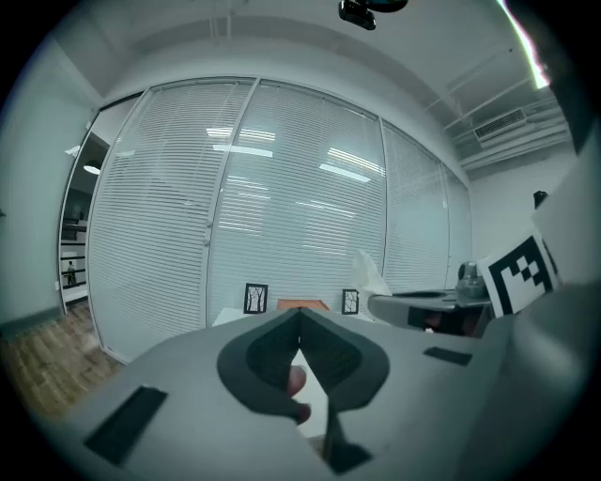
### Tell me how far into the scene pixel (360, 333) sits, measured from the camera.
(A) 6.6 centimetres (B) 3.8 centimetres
(A) 6.6 centimetres

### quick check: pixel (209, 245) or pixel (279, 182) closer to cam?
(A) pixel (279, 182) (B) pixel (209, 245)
(B) pixel (209, 245)

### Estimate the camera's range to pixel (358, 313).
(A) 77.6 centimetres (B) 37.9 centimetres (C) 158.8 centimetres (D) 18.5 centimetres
(A) 77.6 centimetres

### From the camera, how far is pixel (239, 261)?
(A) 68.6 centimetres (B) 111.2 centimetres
(A) 68.6 centimetres

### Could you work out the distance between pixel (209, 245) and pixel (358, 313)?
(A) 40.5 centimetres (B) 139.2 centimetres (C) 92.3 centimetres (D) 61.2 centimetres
(C) 92.3 centimetres

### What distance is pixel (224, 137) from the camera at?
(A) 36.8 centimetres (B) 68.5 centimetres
(B) 68.5 centimetres

